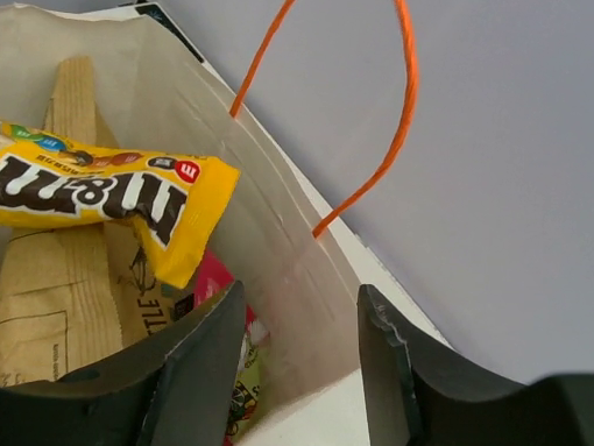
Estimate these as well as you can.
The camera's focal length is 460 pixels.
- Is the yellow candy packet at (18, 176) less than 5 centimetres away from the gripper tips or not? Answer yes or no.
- No.
